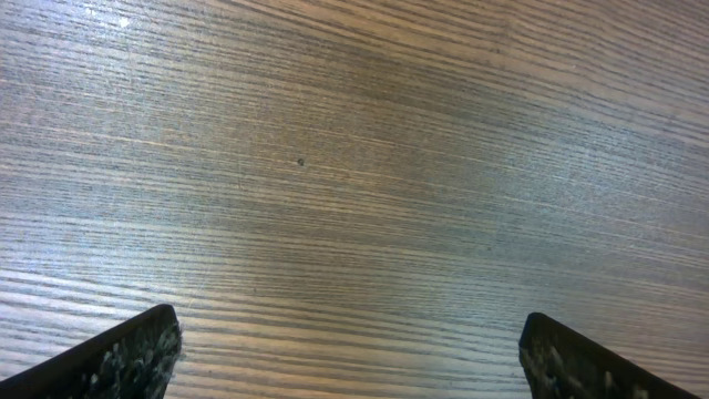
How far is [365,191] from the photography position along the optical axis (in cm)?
16.3

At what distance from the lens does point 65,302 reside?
15.5 centimetres

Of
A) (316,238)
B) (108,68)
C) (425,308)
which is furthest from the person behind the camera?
(425,308)

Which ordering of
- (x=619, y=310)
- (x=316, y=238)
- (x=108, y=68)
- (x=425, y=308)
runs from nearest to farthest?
(x=108, y=68)
(x=316, y=238)
(x=425, y=308)
(x=619, y=310)

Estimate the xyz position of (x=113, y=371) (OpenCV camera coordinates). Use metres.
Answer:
(-0.048, 0.034, 0.070)

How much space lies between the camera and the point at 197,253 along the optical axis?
0.158 m

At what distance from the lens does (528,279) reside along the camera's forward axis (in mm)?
196

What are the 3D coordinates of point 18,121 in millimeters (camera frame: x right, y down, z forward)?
(-124, -29, 131)

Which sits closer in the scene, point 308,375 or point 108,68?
point 108,68

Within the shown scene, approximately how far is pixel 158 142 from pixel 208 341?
97mm

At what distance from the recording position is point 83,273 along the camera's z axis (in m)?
0.152

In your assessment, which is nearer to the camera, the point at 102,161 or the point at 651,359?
the point at 102,161

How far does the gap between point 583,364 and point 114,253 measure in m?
0.169

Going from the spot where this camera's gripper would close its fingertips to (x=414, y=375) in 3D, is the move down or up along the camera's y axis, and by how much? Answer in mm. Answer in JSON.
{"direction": "down", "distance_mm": 65}

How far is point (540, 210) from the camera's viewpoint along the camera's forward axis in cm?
18.2

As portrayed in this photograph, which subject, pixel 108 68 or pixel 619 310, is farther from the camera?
pixel 619 310

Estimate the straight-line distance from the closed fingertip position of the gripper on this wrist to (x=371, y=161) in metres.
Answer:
0.082

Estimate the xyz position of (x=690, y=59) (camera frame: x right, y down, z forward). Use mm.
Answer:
(161, -68, 171)

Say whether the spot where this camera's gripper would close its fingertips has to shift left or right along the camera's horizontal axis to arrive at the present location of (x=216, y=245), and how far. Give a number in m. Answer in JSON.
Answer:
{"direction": "left", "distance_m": 0.061}

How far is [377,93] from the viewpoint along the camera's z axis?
5.91 inches

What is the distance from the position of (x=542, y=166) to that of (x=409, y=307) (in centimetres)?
9.7

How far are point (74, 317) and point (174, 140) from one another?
0.308 feet

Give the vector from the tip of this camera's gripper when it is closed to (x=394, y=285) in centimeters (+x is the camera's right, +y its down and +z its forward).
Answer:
(2.1, 0.9, 8.6)

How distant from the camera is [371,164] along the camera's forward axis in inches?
6.28

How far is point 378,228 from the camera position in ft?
0.558

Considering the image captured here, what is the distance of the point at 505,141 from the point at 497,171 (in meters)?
0.014
